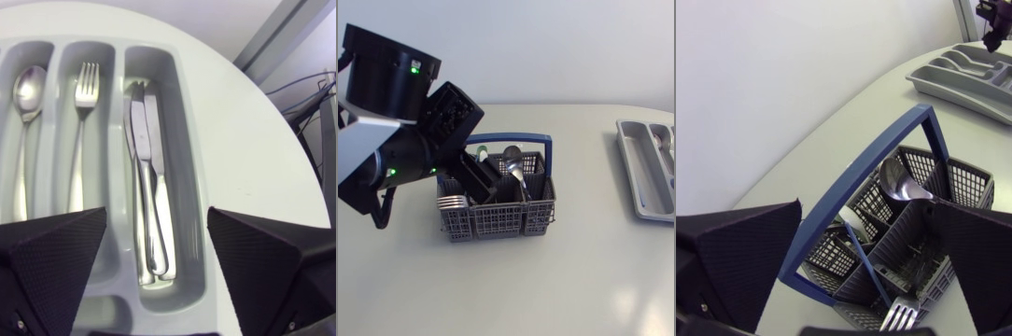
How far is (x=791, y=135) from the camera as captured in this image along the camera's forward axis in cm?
69.8

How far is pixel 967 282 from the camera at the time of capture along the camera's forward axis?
0.067m

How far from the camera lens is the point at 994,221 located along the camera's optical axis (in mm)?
53

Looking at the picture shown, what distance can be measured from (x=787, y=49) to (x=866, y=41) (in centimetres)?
31.4

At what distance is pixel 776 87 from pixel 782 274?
59.7 cm

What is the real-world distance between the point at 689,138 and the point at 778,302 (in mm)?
509

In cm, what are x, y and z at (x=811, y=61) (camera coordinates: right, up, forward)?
(-11.4, 34.9, 63.2)

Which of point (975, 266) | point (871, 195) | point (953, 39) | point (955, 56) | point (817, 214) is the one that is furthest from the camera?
point (953, 39)

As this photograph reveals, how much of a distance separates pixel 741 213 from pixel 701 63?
2.042 feet

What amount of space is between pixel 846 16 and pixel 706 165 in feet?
2.275

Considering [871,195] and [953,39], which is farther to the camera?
[953,39]

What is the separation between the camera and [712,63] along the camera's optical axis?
0.474m

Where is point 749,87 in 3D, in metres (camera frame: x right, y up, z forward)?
(-0.294, 0.237, 0.564)

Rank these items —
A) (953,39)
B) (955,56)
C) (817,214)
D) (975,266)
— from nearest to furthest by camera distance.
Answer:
(975,266) < (817,214) < (955,56) < (953,39)

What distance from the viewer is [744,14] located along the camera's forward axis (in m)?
0.455

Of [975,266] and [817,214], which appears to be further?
[817,214]

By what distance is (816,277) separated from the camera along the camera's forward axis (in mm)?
237

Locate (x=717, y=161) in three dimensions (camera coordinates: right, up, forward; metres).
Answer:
(-0.404, 0.015, 0.588)

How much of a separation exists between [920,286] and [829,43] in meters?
0.722

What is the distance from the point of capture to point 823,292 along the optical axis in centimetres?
17.9

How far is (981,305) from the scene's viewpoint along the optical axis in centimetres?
5.5

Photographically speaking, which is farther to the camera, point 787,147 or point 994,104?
point 787,147

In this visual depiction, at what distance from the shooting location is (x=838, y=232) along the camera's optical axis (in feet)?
0.846
